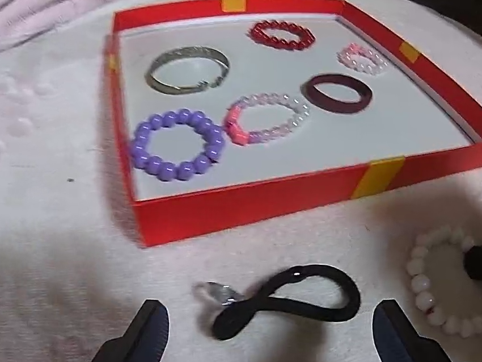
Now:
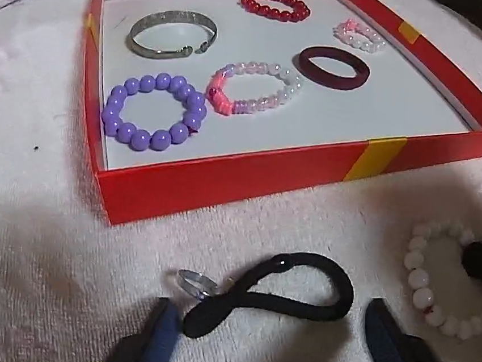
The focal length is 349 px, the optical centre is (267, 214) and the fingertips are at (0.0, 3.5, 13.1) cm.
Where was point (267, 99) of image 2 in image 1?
[279, 128]
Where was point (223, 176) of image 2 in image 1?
[242, 201]
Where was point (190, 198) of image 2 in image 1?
[214, 221]
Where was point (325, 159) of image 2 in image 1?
[332, 181]
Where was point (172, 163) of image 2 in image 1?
[198, 192]
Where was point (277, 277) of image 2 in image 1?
[292, 287]
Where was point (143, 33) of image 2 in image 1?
[161, 69]
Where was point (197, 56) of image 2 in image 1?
[213, 90]
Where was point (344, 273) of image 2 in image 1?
[352, 281]
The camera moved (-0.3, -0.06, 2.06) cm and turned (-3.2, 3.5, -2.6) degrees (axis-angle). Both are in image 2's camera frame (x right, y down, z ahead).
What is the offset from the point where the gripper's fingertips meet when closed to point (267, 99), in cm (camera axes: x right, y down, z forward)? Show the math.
Match in image 1: (279, 128)
Lens distortion: small
With the camera's turn undone = (279, 128) rotated by (3.2, -3.5, 2.6) degrees = (262, 107)
Disparity in y = 107 - 99 = 8 px, too small to triangulate
Estimated depth ≈ 18.9 cm
Right of the camera ≈ 0.0 cm
Down from the camera ≈ -6.5 cm
From the fingertips = (right, down, depth) - fingertips = (0.0, -6.5, 18.9) - (0.0, 3.5, 13.1) = (0.0, -10.0, 5.8) cm
Would the fingertips close on that exact spot? no
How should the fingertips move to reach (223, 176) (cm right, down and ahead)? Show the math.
Match in image 1: (242, 201)
Lens distortion: small
With the camera's turn undone = (242, 201) rotated by (3.2, -3.5, 2.6) degrees = (221, 180)
Disparity in y = 180 - 176 = 4 px, too small to triangulate
Estimated depth ≈ 13.5 cm
Right of the camera = (x - centre x) * depth / focal length = (223 - 267) * 13.5 / 349 = -1.7 cm
Down from the camera = (y - centre y) * depth / focal length = (176 - 214) * 13.5 / 349 = -1.5 cm
From the fingertips = (right, down, depth) - fingertips = (-1.7, -1.5, 13.5) - (0.0, 3.5, 13.1) = (-1.7, -5.0, 0.4) cm
Would the fingertips close on that exact spot? no
